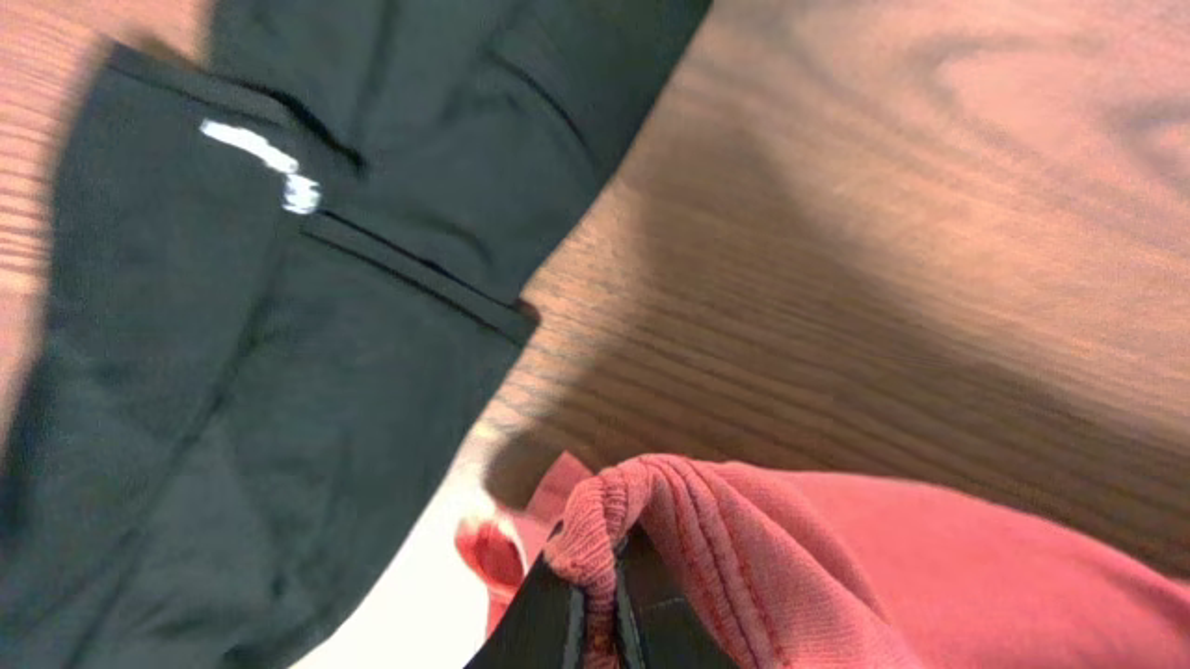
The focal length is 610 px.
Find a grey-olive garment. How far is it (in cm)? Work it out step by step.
Position in the image: (320, 197)
Endpoints: (56, 174), (484, 404)
Apparent size = sqrt((484 - 56)^2 + (404 - 174)^2) = 486 px
True size ≈ 24.5 cm
Distance = focal length * true size / apparent size = 610 * 24.5 / 486 = 30.8 cm
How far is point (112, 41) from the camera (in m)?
0.303
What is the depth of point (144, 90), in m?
0.298
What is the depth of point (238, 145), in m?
0.293
